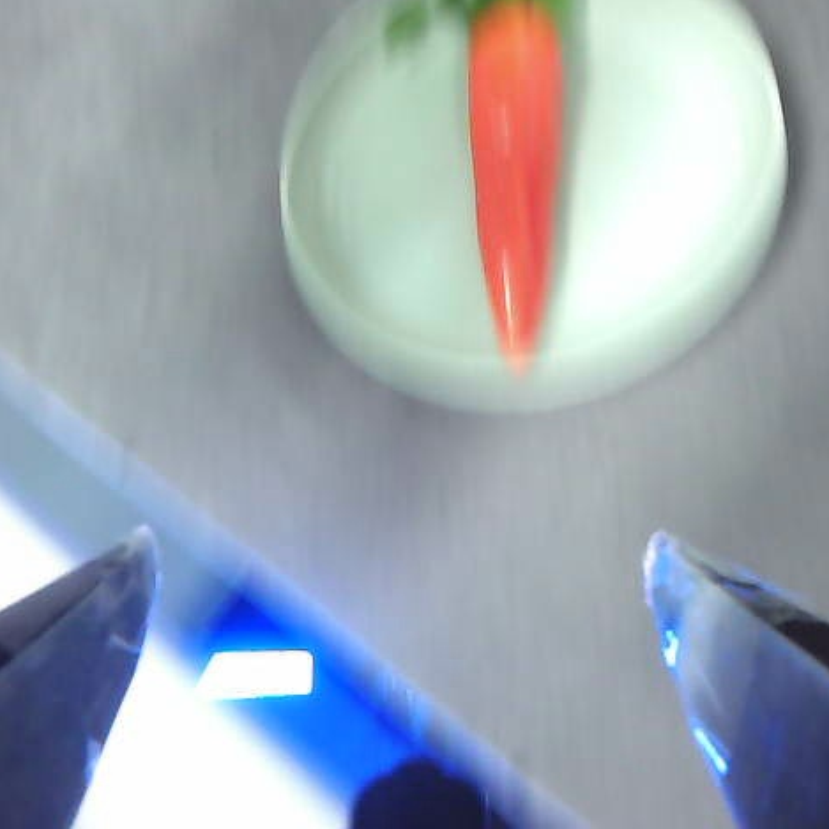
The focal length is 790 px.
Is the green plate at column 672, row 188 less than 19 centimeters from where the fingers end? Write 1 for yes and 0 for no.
0
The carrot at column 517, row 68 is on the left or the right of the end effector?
Right.
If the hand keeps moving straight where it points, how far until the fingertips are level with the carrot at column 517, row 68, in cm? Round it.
22 centimeters.
